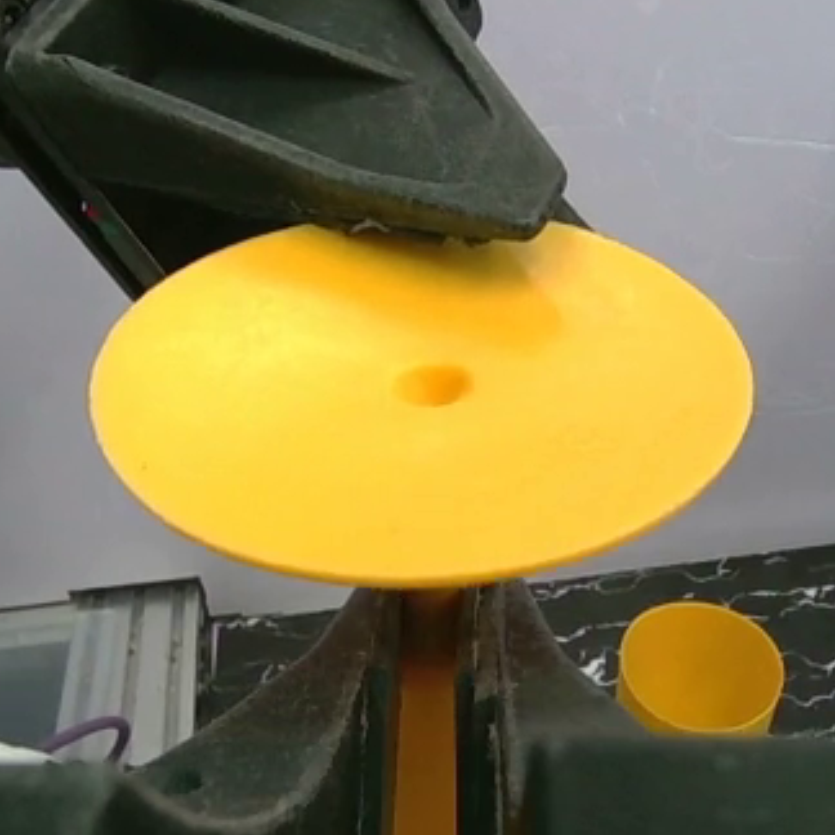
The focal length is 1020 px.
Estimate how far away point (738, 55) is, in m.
0.603
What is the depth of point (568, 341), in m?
0.124
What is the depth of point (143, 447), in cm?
10.4
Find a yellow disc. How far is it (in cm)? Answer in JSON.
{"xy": [349, 411], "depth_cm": 11.3}
